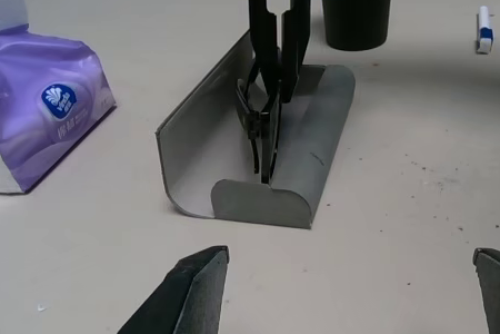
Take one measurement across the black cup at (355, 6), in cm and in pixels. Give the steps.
Physical span ≈ 5.8 cm
Endpoints: (323, 6), (389, 6)
Span in the image = 389 − 323 = 66 px
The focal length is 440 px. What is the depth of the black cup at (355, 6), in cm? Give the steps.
Distance = focal length × physical span / span in the image = 440 × 5.8 / 66 = 38.7 cm
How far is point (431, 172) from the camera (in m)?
0.257
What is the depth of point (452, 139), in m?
0.282
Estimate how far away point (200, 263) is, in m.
0.108
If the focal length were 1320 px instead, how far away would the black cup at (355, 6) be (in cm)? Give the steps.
Distance = focal length × physical span / span in the image = 1320 × 5.8 / 66 = 116.0 cm
